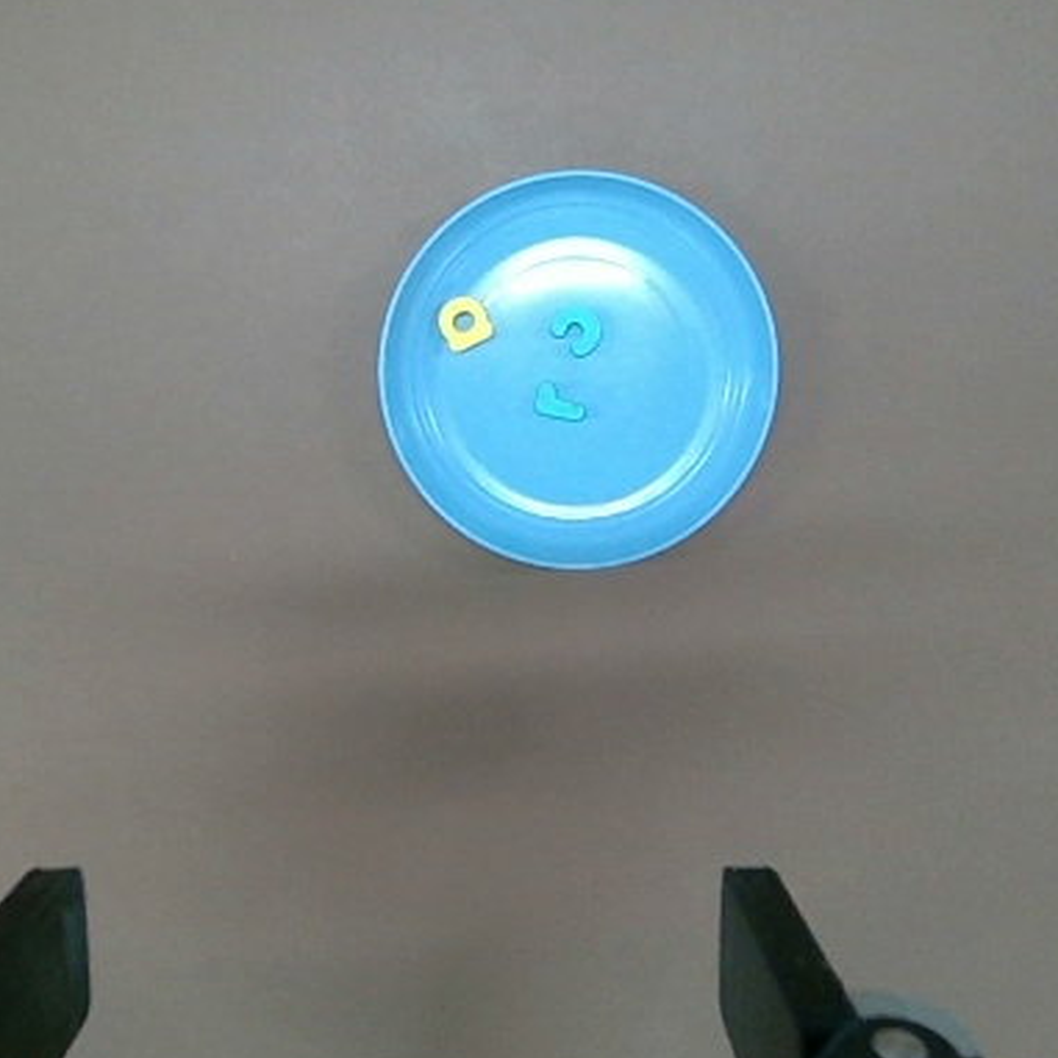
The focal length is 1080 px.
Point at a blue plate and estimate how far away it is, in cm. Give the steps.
Location: (581, 367)
Edge pixels: (381, 370), (776, 370)
Apparent size = 776 - 381 = 395 px
Actual size ≈ 19.5 cm
Depth = focal length · actual size / apparent size = 1080 · 19.5 / 395 = 53.3 cm
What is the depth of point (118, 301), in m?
0.562
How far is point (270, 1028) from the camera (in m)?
0.617
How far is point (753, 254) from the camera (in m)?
0.545
